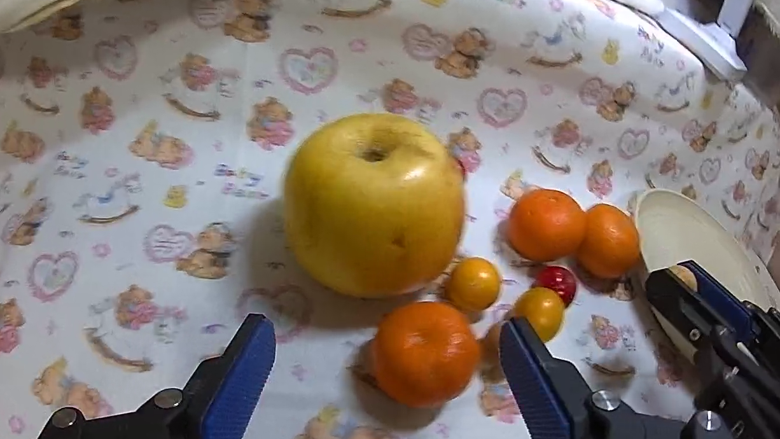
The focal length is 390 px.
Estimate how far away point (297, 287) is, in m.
0.19
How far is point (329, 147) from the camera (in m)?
0.16
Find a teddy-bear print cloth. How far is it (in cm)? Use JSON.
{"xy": [88, 233], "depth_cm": 17.8}
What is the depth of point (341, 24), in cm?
20.8
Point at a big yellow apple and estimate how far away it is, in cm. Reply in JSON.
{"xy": [374, 193], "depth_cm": 14.8}
